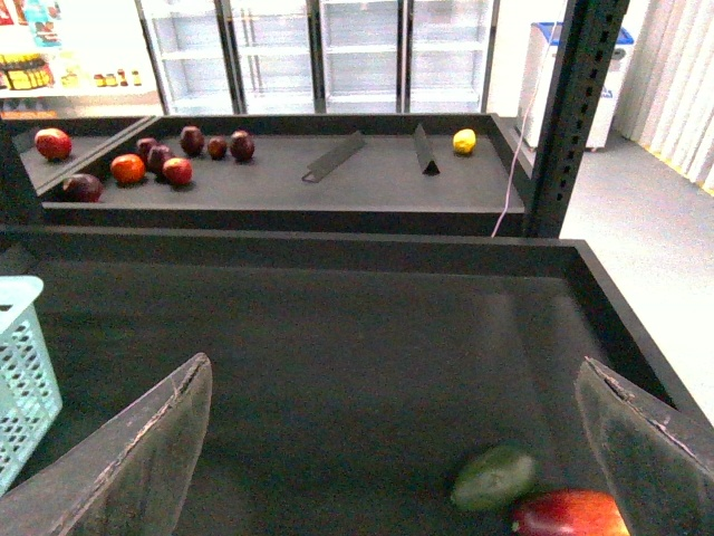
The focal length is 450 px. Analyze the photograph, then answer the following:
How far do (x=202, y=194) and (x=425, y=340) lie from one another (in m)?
0.75

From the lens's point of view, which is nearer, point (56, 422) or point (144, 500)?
point (144, 500)

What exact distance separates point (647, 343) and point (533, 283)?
0.25 m

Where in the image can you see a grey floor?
(658,223)

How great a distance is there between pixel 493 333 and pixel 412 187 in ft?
1.86

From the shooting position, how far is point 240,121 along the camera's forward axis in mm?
1551

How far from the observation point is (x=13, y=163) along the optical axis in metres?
0.88

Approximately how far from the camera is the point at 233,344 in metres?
0.70

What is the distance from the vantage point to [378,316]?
0.75 m

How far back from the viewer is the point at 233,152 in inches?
53.36

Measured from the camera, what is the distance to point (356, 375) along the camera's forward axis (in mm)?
642

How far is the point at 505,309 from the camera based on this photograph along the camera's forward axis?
2.508 feet

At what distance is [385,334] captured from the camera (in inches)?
28.15

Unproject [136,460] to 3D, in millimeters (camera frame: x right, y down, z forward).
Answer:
(-35, 30, 71)

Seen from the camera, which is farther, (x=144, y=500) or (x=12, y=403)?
(x=12, y=403)

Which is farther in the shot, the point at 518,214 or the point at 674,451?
the point at 518,214

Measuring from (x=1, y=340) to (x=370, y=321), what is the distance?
1.596ft

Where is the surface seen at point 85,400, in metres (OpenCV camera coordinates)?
(-0.366, 0.171, 0.594)
